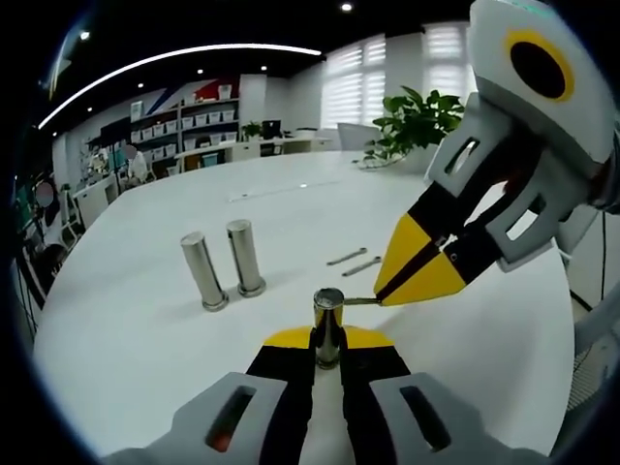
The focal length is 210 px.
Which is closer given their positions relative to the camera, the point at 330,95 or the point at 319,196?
the point at 319,196

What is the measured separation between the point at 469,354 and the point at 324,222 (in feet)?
0.816

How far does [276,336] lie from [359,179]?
521 millimetres

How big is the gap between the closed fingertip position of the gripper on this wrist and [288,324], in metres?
0.043

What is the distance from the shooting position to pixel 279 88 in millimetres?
4221

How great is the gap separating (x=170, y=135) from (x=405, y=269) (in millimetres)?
5275

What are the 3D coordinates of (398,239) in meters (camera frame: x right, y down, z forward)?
(0.039, 0.001, 0.101)

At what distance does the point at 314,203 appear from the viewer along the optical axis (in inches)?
14.56

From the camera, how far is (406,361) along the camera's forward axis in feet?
0.375

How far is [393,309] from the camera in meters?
0.159

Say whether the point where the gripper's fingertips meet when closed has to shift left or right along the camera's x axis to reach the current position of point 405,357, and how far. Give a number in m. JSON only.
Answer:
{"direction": "right", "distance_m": 0.054}

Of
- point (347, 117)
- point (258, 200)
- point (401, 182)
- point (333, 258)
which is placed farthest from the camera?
point (347, 117)

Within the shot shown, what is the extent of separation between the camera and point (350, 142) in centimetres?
128.4

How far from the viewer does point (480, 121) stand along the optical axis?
0.069 metres

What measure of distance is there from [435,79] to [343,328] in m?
2.911

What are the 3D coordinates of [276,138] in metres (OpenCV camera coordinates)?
(-0.792, -1.698, 3.173)

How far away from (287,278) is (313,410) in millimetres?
125

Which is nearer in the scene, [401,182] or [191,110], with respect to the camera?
[401,182]

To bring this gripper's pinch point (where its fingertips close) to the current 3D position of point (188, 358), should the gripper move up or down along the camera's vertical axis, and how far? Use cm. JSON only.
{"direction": "down", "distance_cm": 3.0}

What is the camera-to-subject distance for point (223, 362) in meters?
0.110

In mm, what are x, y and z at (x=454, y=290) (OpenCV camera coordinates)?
(60, 24, 77)

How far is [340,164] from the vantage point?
30.44 inches

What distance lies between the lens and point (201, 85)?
3.291 meters

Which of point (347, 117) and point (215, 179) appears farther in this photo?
point (347, 117)

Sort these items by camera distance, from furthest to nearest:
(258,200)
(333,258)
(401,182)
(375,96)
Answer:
(375,96)
(401,182)
(258,200)
(333,258)

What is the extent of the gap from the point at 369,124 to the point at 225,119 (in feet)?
10.878

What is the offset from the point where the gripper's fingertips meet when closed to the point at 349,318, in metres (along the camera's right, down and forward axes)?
(0.017, 0.005, 0.037)
